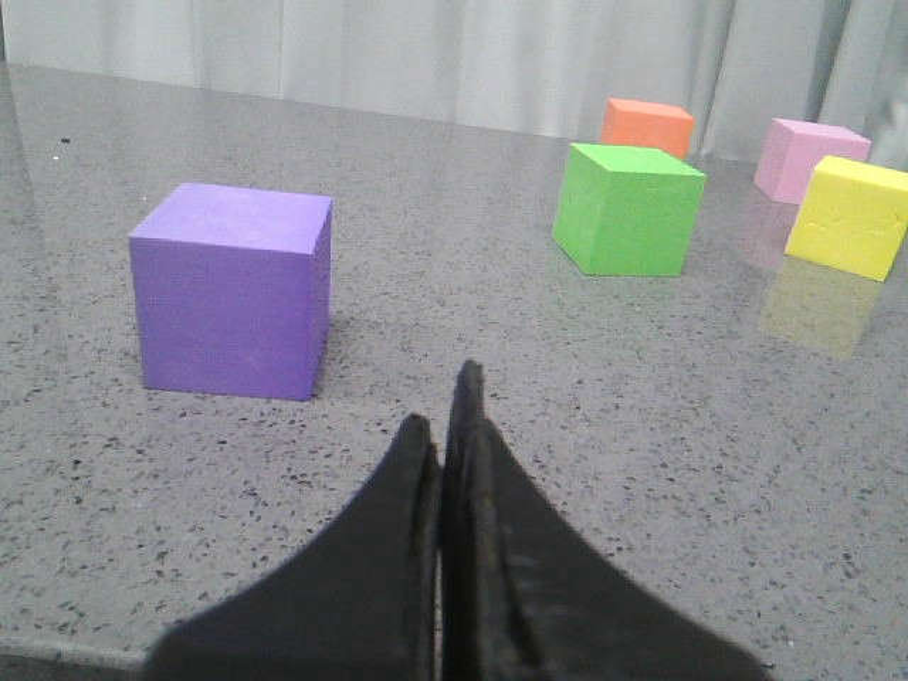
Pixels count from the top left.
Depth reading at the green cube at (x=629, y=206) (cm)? around 38.6 cm
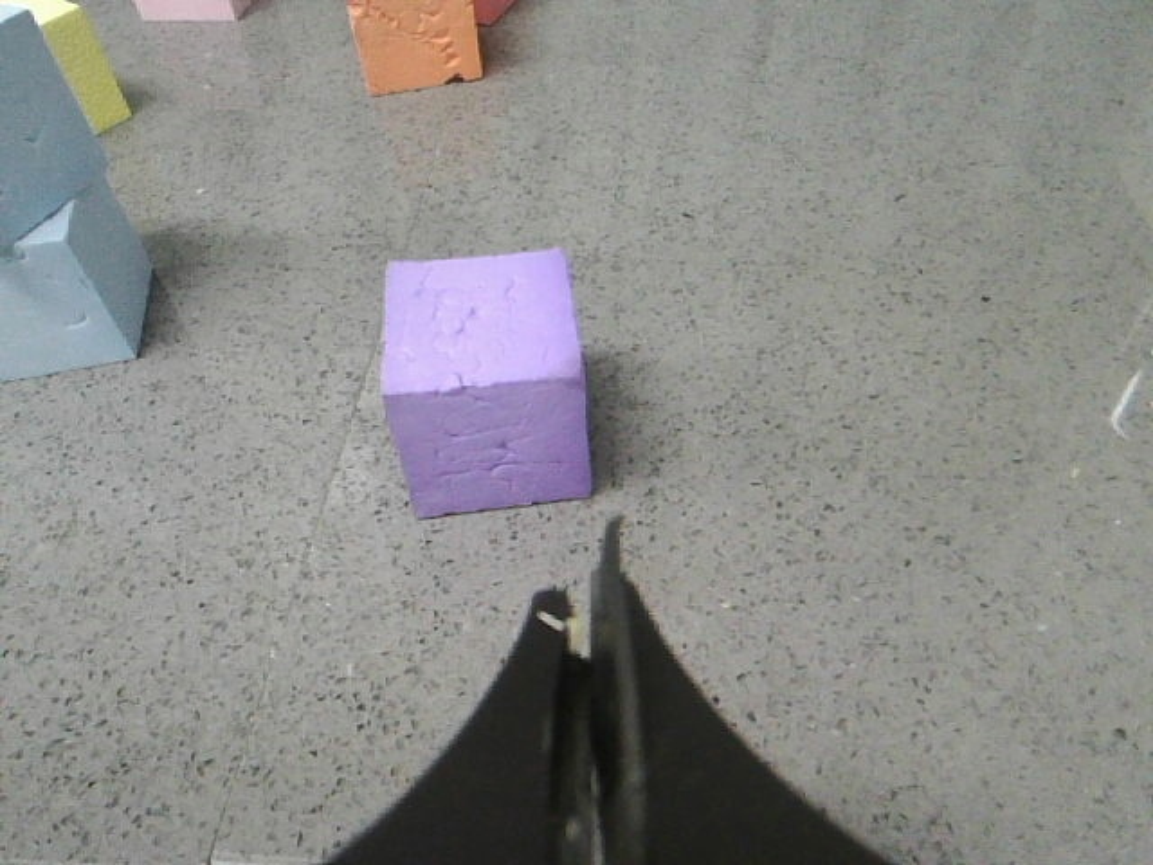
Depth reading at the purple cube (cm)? around 25.4 cm
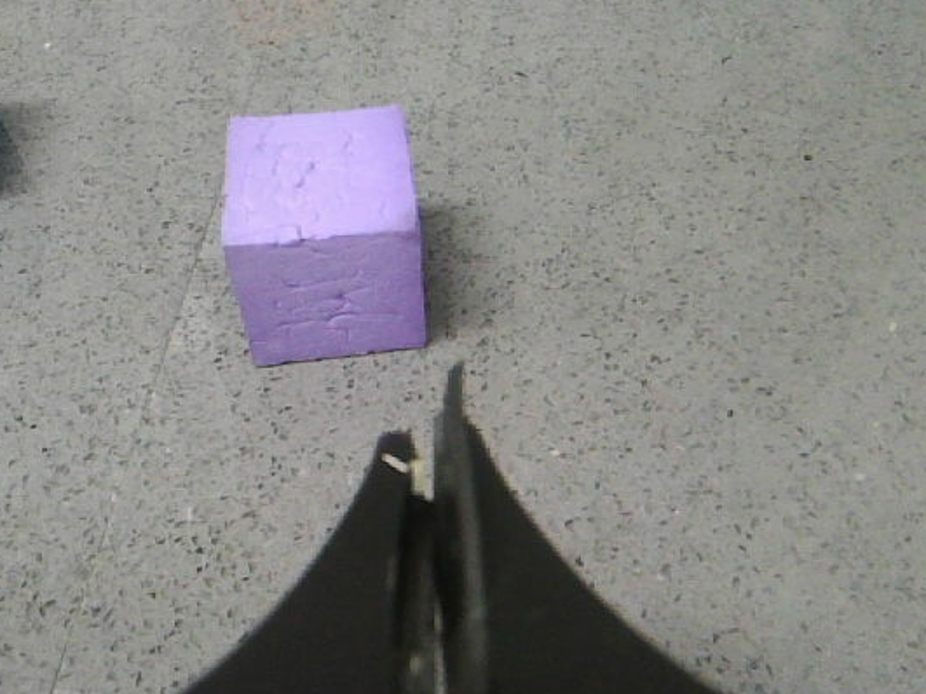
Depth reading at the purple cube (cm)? around 25.4 cm
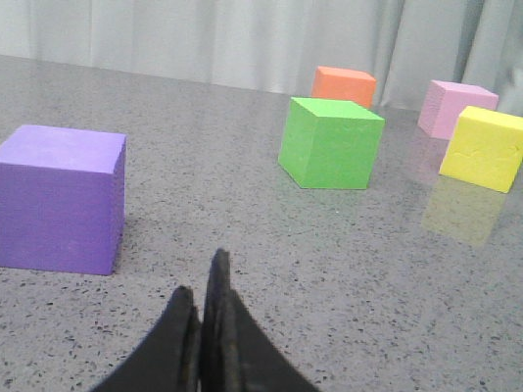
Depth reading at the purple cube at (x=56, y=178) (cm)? around 23.1 cm
